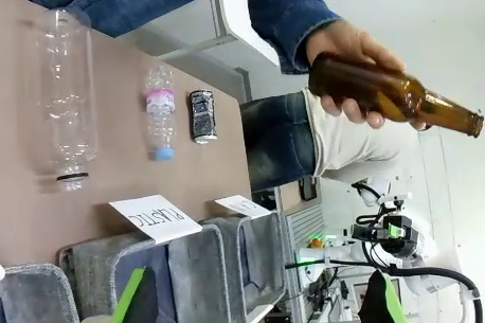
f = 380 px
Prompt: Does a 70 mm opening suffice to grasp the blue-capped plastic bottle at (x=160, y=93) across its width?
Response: Yep

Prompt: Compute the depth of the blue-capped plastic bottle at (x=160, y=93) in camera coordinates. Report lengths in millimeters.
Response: 656 mm

